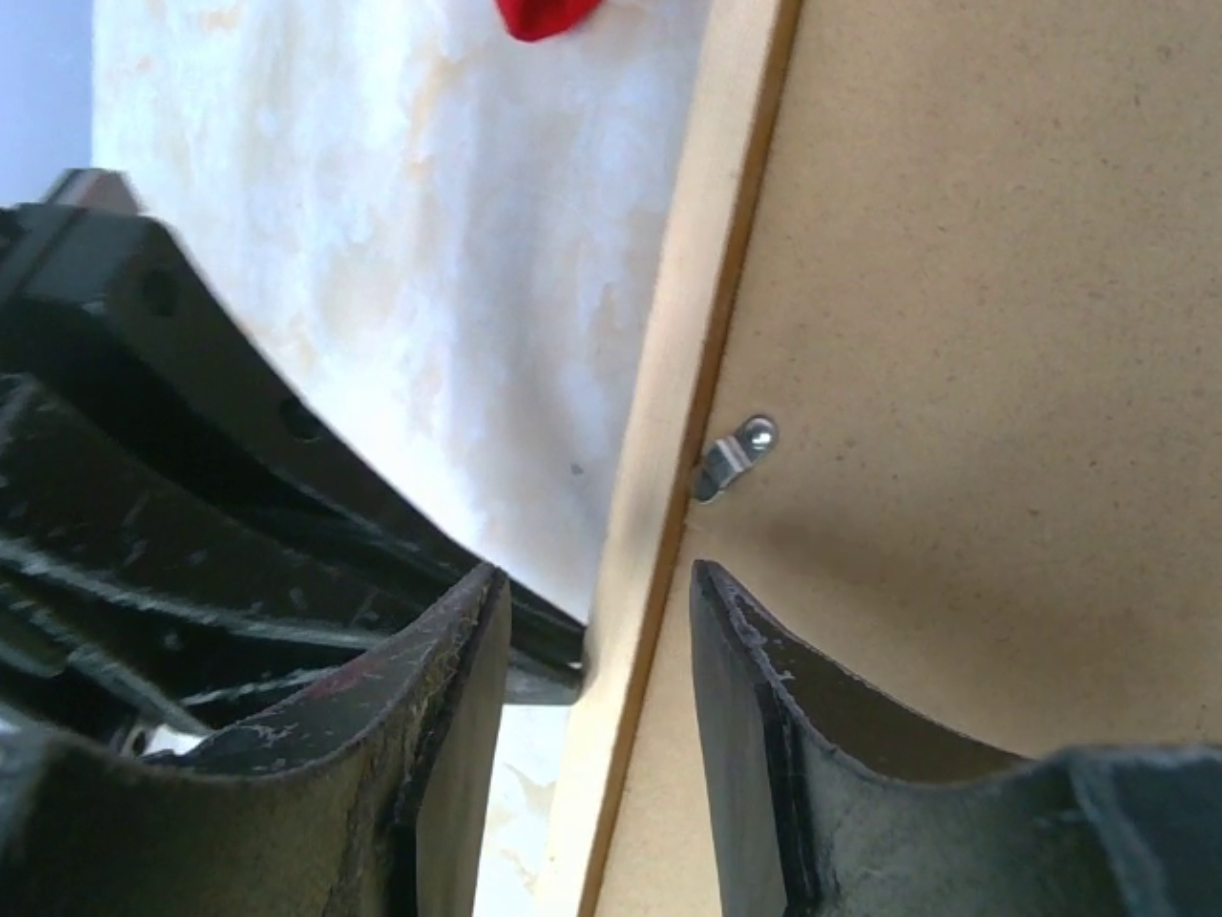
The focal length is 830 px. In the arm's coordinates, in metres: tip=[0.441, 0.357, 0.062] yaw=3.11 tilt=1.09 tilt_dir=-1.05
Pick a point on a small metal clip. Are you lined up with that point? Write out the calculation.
Small metal clip: at (736, 449)
Where the gripper would land if it went straight down: (693, 564)
Gap right in the picture ≈ 0.012 m
Gap up in the picture ≈ 0.022 m
Picture right, in the arm's axes = (cos(yaw), sin(yaw)) = (cos(3.11), sin(3.11)) = (-1.000, 0.032)
Picture up, in the arm's axes = (-sin(yaw), cos(yaw)) = (-0.032, -1.000)
Move = gap right × picture right + gap up × picture up = 0.012 × (-1.000, 0.032) + 0.022 × (-0.032, -1.000) = (-0.013, -0.022) m
New position = tip + move = (0.441, 0.357) + (-0.013, -0.022) = (0.428, 0.335) m
Distance to move = √((-0.013)² + (-0.022)²) = 0.026 m
Lined up (within 0.02 m)? 0.026 ≥ 0.02, so no
